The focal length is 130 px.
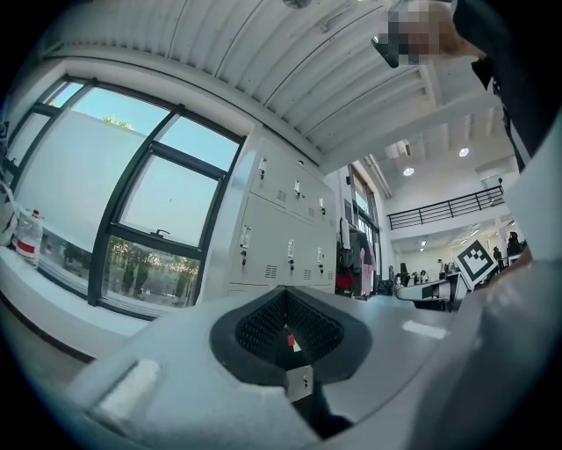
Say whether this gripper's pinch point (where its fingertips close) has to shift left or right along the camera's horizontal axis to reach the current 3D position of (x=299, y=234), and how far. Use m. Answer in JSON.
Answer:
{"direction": "right", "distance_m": 0.093}

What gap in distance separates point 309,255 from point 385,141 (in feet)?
5.920

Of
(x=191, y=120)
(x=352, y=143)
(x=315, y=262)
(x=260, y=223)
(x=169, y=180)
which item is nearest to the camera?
(x=260, y=223)

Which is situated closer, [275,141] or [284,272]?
[284,272]

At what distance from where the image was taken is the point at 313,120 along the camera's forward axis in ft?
5.084

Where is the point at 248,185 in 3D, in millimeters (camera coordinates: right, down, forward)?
(-182, -189, 663)

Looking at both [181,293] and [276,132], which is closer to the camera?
[181,293]

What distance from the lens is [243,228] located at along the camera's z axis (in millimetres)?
604

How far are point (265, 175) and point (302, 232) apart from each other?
427mm

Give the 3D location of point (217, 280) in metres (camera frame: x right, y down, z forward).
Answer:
(-0.306, 0.277, 0.550)

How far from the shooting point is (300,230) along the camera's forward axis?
85.3cm

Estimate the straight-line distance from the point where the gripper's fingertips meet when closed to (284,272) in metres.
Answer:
0.634

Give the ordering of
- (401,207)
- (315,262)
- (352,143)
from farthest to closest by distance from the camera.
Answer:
(401,207) → (352,143) → (315,262)

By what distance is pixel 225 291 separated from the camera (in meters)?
0.488

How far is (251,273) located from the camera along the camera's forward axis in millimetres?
581

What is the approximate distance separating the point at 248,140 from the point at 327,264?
4.814 feet

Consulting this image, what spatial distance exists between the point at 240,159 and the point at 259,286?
3.868ft

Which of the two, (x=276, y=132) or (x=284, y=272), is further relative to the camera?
(x=276, y=132)

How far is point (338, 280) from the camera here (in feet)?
4.692

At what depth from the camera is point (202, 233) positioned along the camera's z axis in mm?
1115

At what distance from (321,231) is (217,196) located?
1037 millimetres

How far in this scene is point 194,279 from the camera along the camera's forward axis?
3.332ft

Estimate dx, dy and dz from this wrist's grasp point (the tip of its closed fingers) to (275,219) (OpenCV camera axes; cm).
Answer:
(-5.2, -6.5, 62.4)

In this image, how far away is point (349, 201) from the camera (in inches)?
102.77

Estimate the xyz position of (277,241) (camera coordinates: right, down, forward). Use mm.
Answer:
(-33, 108, 715)

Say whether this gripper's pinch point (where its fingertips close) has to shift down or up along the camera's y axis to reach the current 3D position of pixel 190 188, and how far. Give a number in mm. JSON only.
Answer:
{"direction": "up", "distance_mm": 370}

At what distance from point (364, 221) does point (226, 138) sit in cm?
441.1
